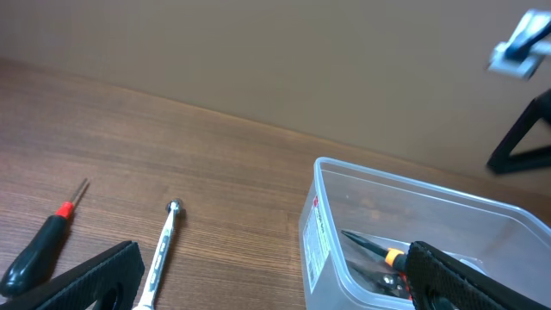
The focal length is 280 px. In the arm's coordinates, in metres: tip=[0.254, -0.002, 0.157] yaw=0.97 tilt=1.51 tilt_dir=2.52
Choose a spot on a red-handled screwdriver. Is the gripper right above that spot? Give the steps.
Red-handled screwdriver: pixel (31, 267)
Spot straight below the gripper: below the picture
Offset right in the picture ~ -0.154 m
Offset up in the picture ~ 0.079 m
Picture right, in the arm's axes = (cos(yaw), sin(yaw)) = (cos(0.97), sin(0.97)) = (0.565, 0.825)
Picture up, in the arm's axes = (-sin(yaw), cos(yaw)) = (-0.825, 0.565)
Move = offset right * picture right + offset up * picture up = -0.154 * (0.565, 0.825) + 0.079 * (-0.825, 0.565) = (-0.152, -0.082) m
Goal = tip + move = (0.254, -0.002) + (-0.152, -0.082) = (0.102, -0.084) m
Distance to move = sqrt((-0.152)**2 + (-0.082)**2) = 0.173 m
Lined up (within 0.02 m)? 0.173 >= 0.02, so no
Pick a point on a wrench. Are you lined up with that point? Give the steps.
Wrench: pixel (175, 207)
Spot straight below the gripper: below the picture
Offset right in the picture ~ -0.072 m
Offset up in the picture ~ 0.181 m
Picture right, in the arm's axes = (cos(yaw), sin(yaw)) = (cos(0.97), sin(0.97)) = (0.565, 0.825)
Picture up, in the arm's axes = (-sin(yaw), cos(yaw)) = (-0.825, 0.565)
Move = offset right * picture right + offset up * picture up = -0.072 * (0.565, 0.825) + 0.181 * (-0.825, 0.565) = (-0.190, 0.043) m
Goal = tip + move = (0.254, -0.002) + (-0.190, 0.043) = (0.064, 0.041) m
Distance to move = sqrt((-0.190)**2 + 0.043**2) = 0.195 m
Lined up (within 0.02 m)? 0.195 >= 0.02, so no
